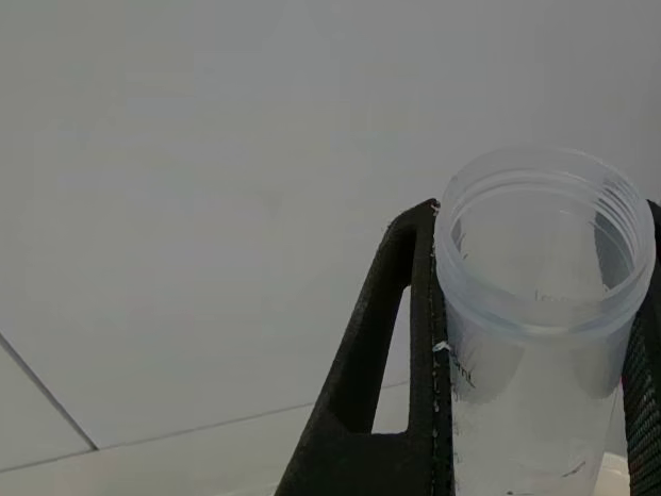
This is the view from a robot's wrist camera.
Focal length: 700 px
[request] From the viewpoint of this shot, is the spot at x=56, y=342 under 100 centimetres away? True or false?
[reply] true
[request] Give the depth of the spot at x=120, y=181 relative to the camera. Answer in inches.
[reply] 14.5 inches
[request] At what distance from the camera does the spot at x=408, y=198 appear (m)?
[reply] 0.387 metres
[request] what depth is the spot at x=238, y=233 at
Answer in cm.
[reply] 39.6 centimetres
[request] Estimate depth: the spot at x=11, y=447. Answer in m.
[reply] 0.505 metres
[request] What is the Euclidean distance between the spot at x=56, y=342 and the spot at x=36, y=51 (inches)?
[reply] 7.3 inches
